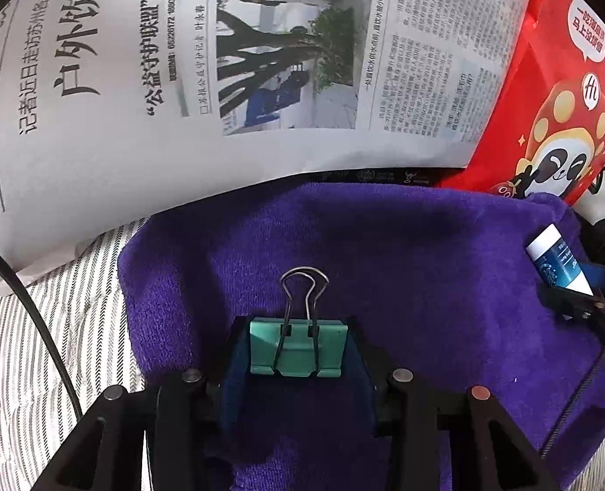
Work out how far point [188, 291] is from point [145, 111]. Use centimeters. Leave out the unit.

7.3

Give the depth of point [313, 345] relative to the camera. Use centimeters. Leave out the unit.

10.6

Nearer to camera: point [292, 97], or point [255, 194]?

point [292, 97]

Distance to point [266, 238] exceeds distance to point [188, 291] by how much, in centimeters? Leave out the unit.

3.0

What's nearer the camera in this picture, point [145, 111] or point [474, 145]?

point [145, 111]

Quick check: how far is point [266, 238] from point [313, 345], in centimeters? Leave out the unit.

5.9

